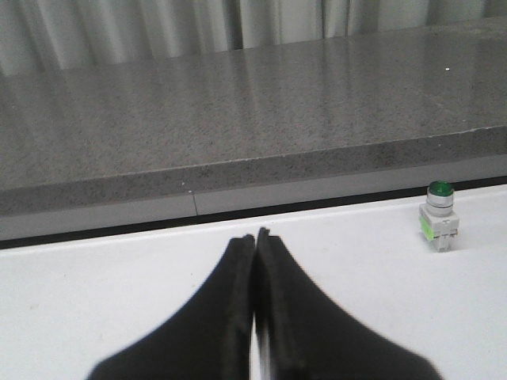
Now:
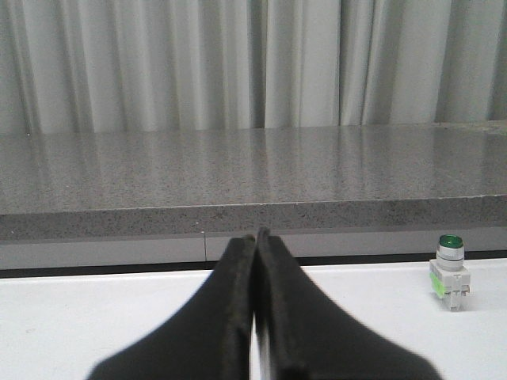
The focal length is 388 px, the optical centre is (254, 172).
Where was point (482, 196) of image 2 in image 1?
[473, 130]
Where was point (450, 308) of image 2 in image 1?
[438, 249]
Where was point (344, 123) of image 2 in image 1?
[329, 35]
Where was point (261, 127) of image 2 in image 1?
[240, 47]
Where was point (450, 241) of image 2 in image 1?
[440, 189]
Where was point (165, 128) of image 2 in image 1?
[136, 58]
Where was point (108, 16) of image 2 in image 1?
out of view
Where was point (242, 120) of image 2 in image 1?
[218, 40]
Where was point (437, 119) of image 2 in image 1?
[428, 20]
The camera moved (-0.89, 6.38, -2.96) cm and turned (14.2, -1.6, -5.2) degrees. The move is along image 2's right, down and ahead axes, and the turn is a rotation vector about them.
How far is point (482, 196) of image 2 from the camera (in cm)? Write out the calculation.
In image 1: (473, 130)
Lens distortion: small
Without the rotation = (473, 130) rotated by (-14.2, 1.6, 5.2) degrees = (488, 248)
Parallax in y = 248 − 196 = 52 px
Pixels from centre = 248 − 172 = 76 px
Depth = (focal length × move down − pixels from centre × move ahead) / parallax = (388 × 6.38 − 76 × (-2.96)) / 52 = (2475.44 − (-224.96)) / 52 = 2700.4 / 52 = 51.9 cm
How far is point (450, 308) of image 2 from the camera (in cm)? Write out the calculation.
In image 1: (438, 249)
Lens distortion: small
Without the rotation = (438, 249) rotated by (-14.2, 1.6, 5.2) degrees = (456, 378)
Parallax in y = 378 − 308 = 70 px
Pixels from centre = 378 − 172 = 206 px
Depth = (focal length × move down − pixels from centre × move ahead) / parallax = (388 × 6.38 − 206 × (-2.96)) / 70 = (2475.44 − (-609.76)) / 70 = 3085.2 / 70 = 44.1 cm
